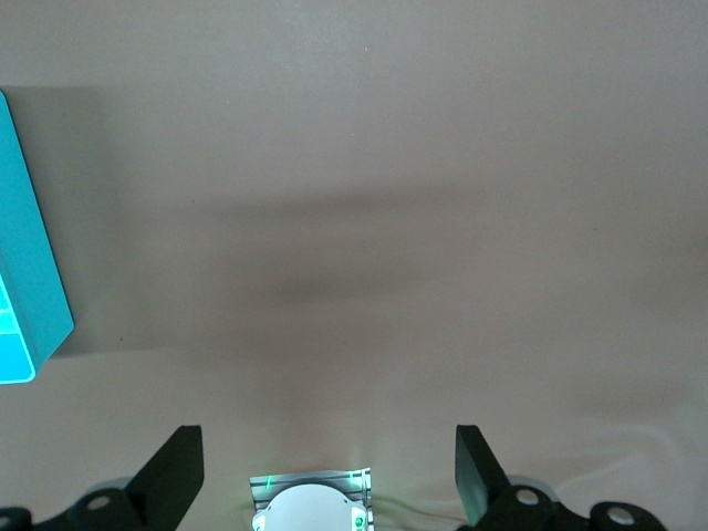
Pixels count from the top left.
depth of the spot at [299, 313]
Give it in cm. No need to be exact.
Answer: About 59 cm
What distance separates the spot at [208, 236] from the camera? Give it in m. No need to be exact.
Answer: About 0.54 m
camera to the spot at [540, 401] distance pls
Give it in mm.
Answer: About 674 mm
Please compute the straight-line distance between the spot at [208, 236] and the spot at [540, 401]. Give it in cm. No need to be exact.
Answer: About 55 cm
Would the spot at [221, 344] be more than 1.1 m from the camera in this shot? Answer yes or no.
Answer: No
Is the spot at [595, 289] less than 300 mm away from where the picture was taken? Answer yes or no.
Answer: No
